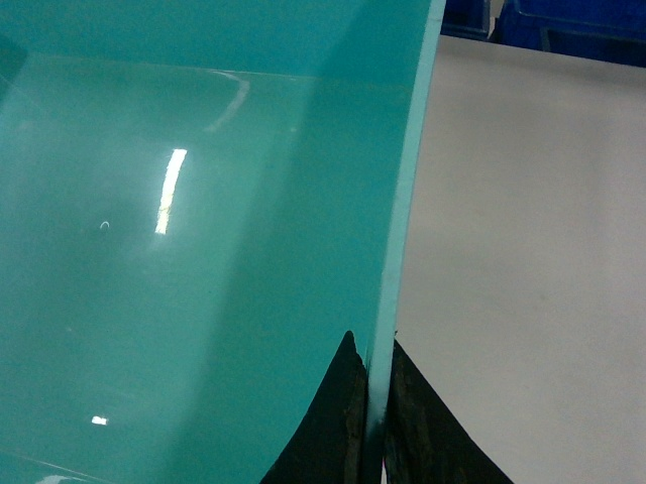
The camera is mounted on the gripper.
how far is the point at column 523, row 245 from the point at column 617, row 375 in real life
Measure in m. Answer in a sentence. Between the point at column 617, row 375 and the point at column 523, row 245, the distance is 0.112 m.
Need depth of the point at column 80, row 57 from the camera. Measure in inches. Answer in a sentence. The point at column 80, row 57 is at a depth of 9.6 in.
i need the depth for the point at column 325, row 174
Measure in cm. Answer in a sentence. From where the picture was taken, the point at column 325, row 174 is about 20.2 cm away.
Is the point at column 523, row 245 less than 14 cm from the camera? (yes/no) No
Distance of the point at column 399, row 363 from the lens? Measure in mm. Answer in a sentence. In camera coordinates, the point at column 399, row 363 has a depth of 84 mm.
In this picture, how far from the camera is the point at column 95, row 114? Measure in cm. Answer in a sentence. Measured from the camera, the point at column 95, row 114 is 23.1 cm away.
